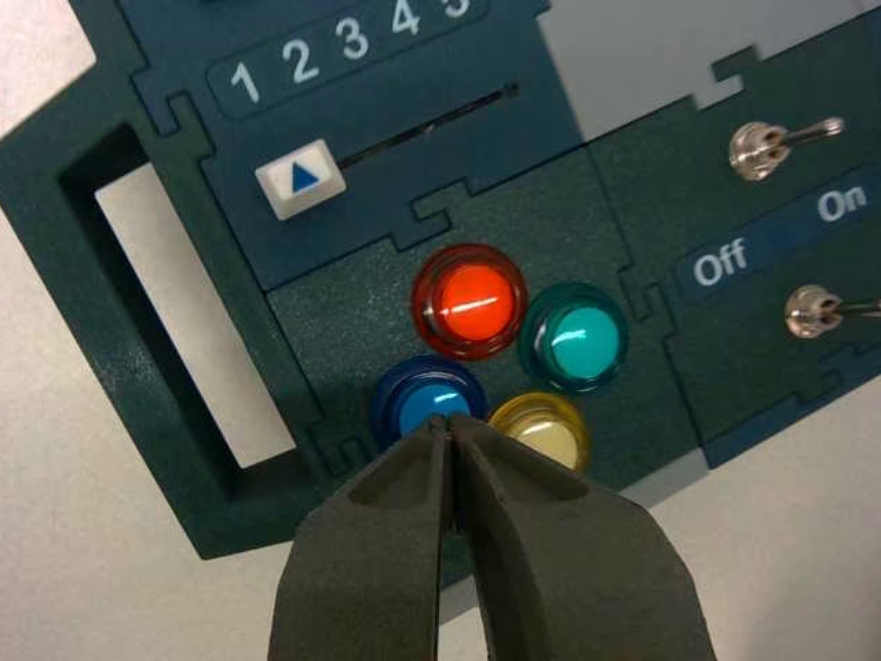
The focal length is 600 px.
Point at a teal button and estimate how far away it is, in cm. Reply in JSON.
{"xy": [577, 340], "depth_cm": 16.6}
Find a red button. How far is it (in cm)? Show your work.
Pixel: (464, 298)
Edge pixels: (449, 357), (486, 246)
Size in the image = √((486 - 449)² + (357 - 246)²) = 117 px
True size ≈ 3.2 cm
Distance = focal length · true size / size in the image = 600 · 3.2 / 117 = 16.4 cm
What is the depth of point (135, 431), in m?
0.155
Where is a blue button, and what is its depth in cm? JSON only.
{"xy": [428, 400], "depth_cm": 16.0}
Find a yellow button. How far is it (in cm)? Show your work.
Pixel: (540, 426)
Edge pixels: (507, 402), (589, 444)
Size in the image = √((589 - 507)² + (444 - 402)²) = 92 px
True size ≈ 2.8 cm
Distance = focal length · true size / size in the image = 600 · 2.8 / 92 = 18.3 cm
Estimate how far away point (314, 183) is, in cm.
14.2
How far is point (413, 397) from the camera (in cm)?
16.0
